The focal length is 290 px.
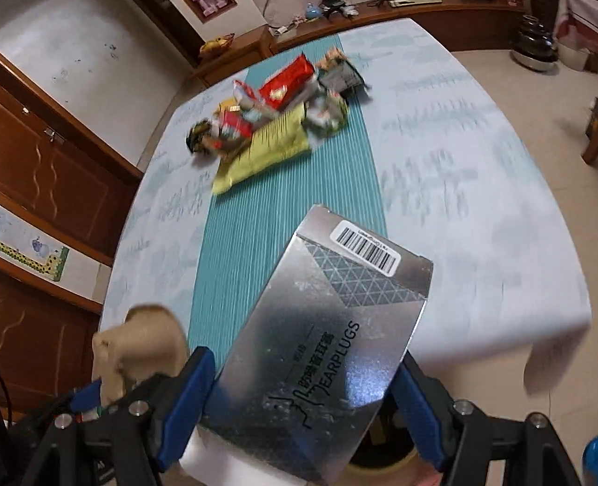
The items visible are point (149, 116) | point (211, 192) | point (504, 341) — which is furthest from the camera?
point (149, 116)

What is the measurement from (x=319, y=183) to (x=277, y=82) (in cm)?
21.4

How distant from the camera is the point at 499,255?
196 mm

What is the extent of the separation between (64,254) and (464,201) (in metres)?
2.07

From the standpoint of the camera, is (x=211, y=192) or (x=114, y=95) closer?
(x=211, y=192)

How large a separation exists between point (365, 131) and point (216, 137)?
0.23 m

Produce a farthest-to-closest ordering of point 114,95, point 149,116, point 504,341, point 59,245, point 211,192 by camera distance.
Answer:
point 149,116 > point 114,95 > point 59,245 > point 211,192 > point 504,341

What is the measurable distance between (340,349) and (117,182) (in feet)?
8.61

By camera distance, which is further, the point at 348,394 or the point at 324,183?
the point at 324,183

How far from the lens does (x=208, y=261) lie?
332 mm

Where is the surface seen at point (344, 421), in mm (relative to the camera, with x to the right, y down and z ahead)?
(16, 62, 85)

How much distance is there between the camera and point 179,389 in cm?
7.6

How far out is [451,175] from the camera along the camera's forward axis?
0.25 meters

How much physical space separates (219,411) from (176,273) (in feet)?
0.97

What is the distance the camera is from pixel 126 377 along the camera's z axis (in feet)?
0.45

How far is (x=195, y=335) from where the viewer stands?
0.950 ft

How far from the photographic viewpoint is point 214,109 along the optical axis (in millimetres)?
547

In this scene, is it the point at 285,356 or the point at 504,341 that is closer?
the point at 285,356

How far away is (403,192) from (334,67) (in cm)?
21.1

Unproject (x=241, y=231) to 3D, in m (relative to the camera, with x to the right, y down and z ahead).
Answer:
(-0.067, -0.014, 0.330)

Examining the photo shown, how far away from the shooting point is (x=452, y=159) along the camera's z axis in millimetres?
257

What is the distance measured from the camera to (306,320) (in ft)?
0.33

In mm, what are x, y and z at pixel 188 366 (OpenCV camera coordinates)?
(-40, 43, 89)
